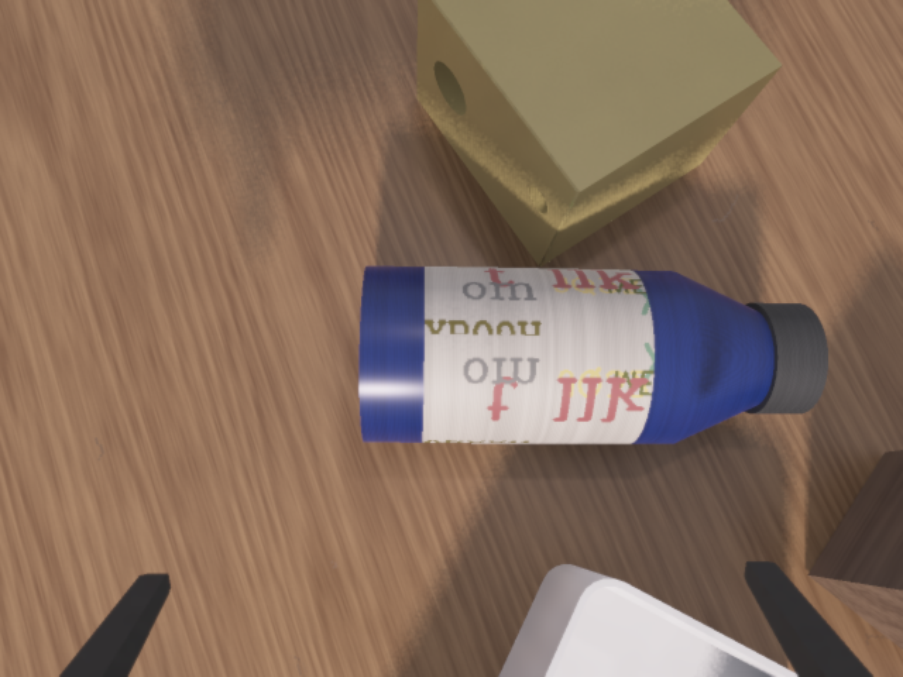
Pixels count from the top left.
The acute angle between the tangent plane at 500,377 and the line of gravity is 65°.
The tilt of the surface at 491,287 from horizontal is 34°.
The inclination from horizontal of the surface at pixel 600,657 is 0°.
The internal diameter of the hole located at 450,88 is 1.6 cm.
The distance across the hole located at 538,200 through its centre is 0.8 cm.
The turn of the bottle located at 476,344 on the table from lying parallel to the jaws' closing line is 1°.
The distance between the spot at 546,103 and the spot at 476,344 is 6.2 cm.
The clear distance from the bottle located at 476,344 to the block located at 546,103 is 1.0 cm.
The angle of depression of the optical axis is 76°.
